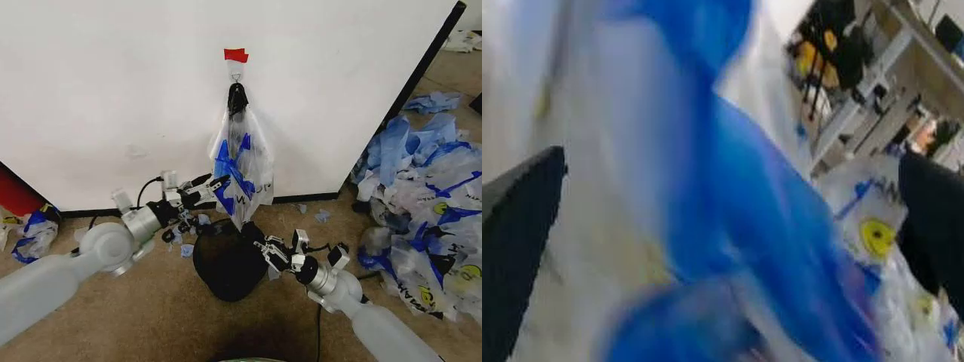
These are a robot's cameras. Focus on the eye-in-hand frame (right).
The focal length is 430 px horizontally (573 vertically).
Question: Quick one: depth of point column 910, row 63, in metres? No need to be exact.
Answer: 1.97 metres

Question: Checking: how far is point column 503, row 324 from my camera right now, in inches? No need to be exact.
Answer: 4 inches

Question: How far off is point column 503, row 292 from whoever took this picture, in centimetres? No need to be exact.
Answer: 9 centimetres

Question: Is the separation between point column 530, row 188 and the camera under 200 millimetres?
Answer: yes

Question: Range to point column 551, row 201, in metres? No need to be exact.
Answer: 0.12 metres

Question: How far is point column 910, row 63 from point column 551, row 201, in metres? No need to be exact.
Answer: 2.10 metres

